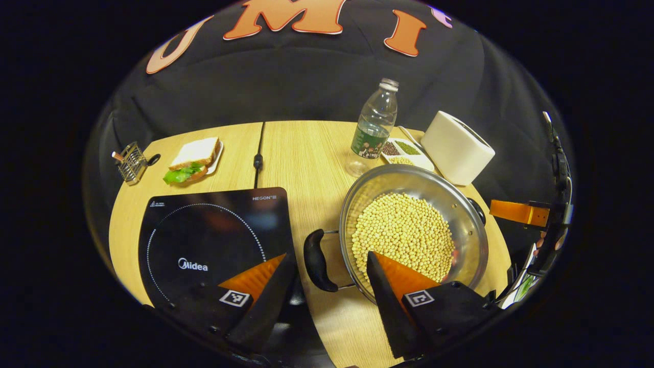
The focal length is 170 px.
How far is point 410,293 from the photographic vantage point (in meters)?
0.066

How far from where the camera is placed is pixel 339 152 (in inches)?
14.75

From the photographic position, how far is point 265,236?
0.171 m

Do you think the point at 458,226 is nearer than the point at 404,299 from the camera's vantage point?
No

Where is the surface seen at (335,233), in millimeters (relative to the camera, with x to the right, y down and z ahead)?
(16, 82, 238)

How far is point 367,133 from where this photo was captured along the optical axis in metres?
0.250

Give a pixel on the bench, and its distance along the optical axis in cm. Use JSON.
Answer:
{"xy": [306, 148], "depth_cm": 37.3}

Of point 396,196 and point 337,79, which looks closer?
point 396,196

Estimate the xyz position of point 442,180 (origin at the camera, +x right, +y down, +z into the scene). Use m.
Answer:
(0.217, -0.011, 0.248)

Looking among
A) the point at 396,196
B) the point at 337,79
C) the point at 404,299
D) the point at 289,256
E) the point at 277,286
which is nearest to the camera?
the point at 404,299

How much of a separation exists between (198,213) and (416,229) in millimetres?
332

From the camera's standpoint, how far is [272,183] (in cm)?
29.0

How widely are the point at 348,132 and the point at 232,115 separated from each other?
0.387 meters

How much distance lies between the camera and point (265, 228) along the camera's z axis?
0.178 m

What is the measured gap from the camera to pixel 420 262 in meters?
0.194

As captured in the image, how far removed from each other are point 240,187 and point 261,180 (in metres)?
0.042

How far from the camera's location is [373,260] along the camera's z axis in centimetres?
12.5

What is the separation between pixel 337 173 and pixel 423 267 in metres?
0.252
